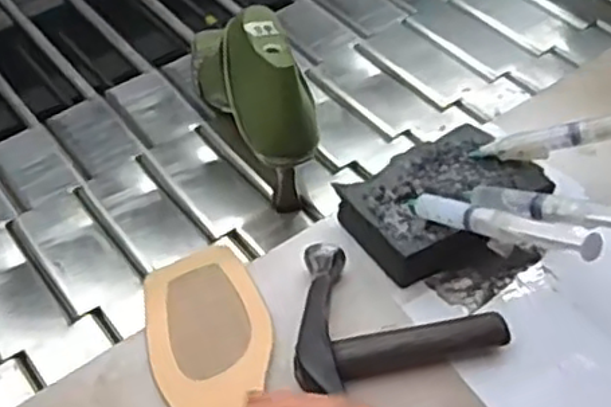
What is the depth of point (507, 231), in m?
0.485
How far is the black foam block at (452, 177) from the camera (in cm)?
57.6
